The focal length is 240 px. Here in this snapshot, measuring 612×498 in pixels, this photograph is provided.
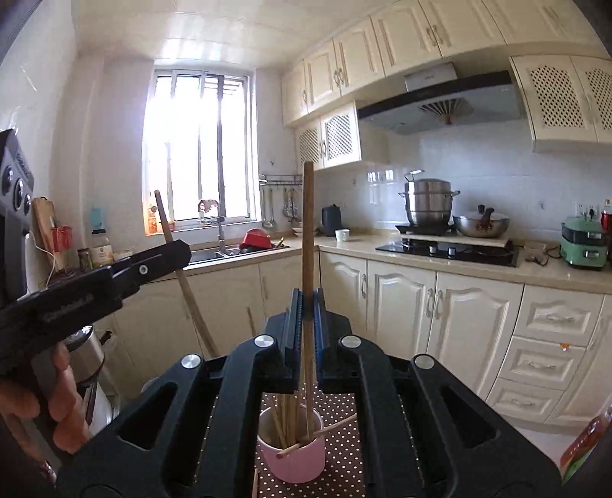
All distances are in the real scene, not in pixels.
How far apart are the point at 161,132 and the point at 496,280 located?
238.7cm

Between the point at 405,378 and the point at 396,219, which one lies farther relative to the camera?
the point at 396,219

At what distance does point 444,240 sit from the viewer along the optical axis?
103.6cm

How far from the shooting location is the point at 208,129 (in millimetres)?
1812

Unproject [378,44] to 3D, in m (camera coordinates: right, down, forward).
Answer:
(0.471, -1.274, 1.111)

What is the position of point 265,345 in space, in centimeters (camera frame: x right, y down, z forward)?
(-1.5, 3.9, 7.8)

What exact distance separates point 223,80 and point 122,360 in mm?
2424

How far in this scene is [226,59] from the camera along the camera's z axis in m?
1.633

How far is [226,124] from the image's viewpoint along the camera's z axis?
6.320ft

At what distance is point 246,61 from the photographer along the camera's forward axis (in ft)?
5.653

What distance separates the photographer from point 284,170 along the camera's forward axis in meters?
2.208

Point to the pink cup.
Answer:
(293,458)

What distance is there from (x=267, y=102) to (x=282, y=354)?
2415 mm

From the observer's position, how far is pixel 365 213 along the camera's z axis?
6.769ft

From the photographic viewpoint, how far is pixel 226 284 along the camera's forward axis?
130.7 cm

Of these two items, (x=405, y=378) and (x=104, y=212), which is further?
(x=104, y=212)

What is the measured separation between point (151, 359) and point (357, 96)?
85.15 inches

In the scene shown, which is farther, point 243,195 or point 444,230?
point 243,195

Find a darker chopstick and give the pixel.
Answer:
[307,249]
